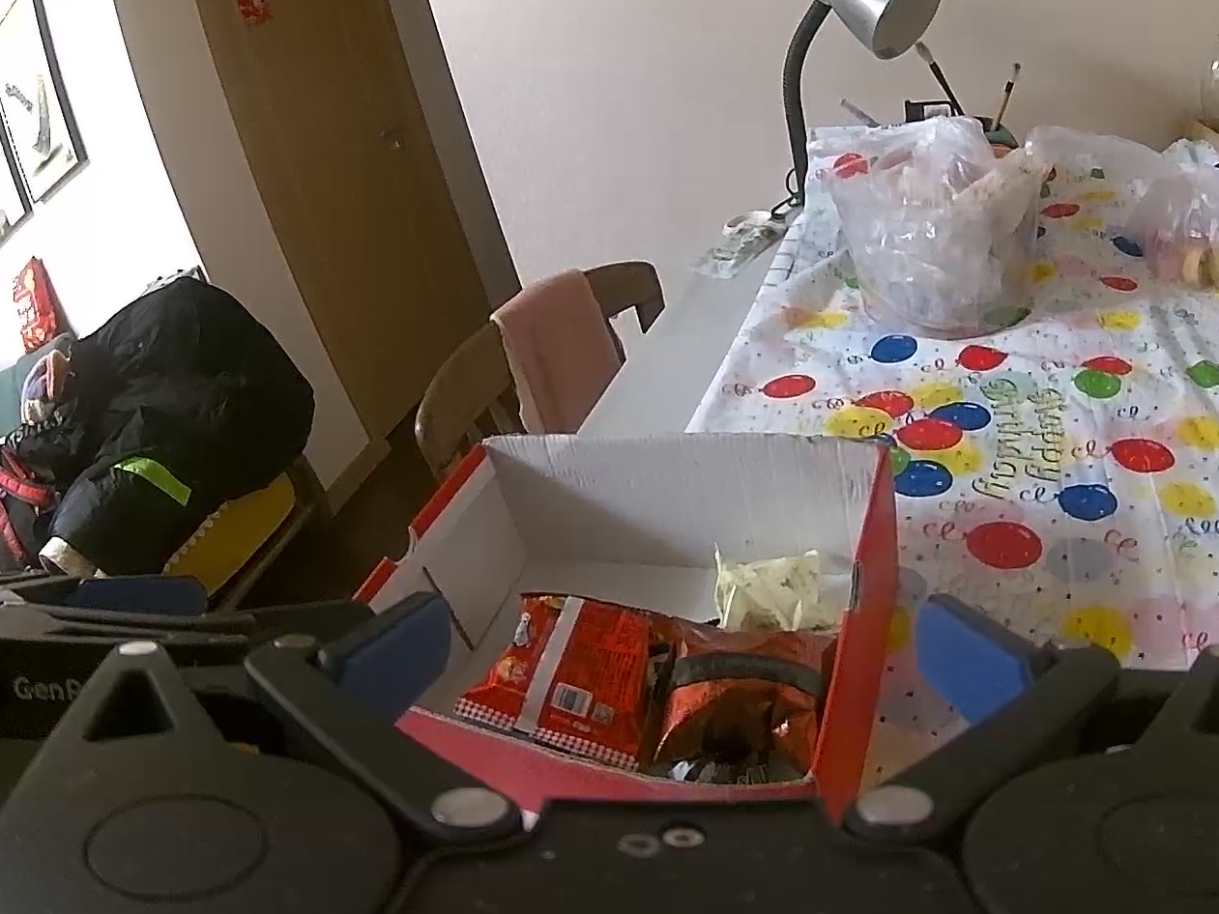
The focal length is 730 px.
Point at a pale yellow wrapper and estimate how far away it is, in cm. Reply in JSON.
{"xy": [773, 578], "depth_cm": 37.7}
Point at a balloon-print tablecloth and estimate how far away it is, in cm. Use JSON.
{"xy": [1186, 453], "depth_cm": 42.2}
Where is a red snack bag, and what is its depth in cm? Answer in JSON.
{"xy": [573, 670], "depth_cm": 35.0}
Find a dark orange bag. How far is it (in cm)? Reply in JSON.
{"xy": [736, 695], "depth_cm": 28.3}
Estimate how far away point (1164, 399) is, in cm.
47.1
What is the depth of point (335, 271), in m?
2.018
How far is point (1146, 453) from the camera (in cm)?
43.4
